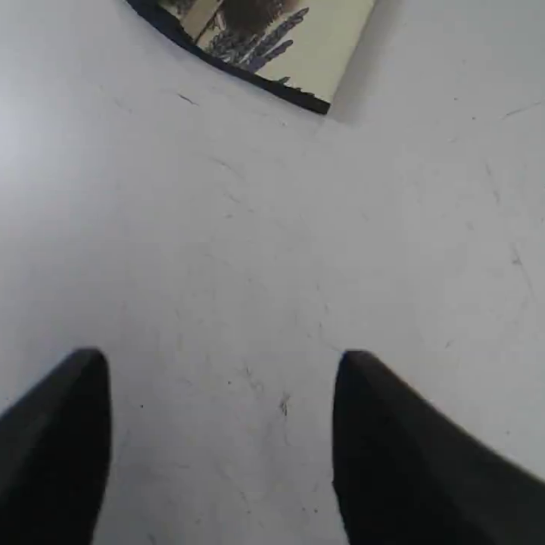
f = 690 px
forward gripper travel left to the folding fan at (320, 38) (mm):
174
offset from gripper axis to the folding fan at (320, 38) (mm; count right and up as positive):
(+39, +50)
